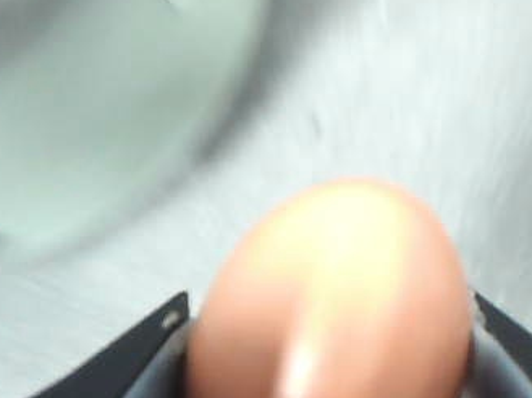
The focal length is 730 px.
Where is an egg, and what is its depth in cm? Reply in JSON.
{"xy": [329, 350], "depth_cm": 11.1}
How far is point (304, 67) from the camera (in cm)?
30.8
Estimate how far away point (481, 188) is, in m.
0.288
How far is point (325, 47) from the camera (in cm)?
30.9
